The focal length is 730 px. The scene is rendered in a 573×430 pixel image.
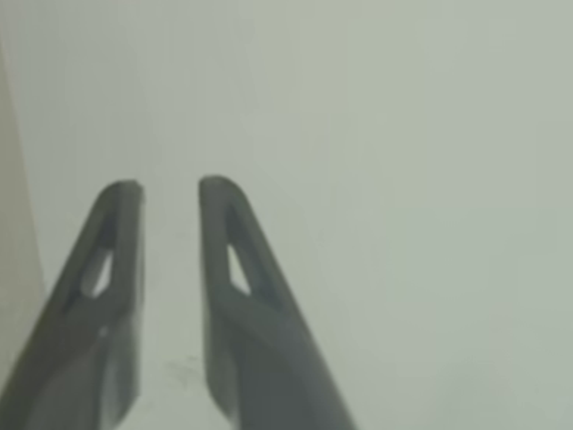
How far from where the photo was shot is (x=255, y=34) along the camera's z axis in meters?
0.624

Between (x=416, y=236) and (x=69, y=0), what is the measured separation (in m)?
0.423

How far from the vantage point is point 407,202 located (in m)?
0.750

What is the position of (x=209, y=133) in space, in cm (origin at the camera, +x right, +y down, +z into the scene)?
(-7.5, -7.9, 68.9)

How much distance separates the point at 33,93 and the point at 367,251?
1.258 ft

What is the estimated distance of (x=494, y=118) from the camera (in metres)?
0.689

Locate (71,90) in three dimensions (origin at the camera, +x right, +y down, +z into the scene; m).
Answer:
(-0.203, -0.117, 0.656)

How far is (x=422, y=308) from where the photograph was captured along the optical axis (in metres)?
0.851

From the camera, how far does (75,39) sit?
62.1 centimetres

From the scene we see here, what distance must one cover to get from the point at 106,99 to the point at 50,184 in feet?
0.402

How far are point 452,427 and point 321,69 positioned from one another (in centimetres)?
56.2

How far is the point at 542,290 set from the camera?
0.833 metres

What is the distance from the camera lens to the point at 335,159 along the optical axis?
0.714 m

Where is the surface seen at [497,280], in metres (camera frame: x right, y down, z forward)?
(0.226, 0.070, 0.823)

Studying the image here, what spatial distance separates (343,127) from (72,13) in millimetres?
271

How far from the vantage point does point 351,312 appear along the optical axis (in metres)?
0.854

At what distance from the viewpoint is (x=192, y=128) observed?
0.687m
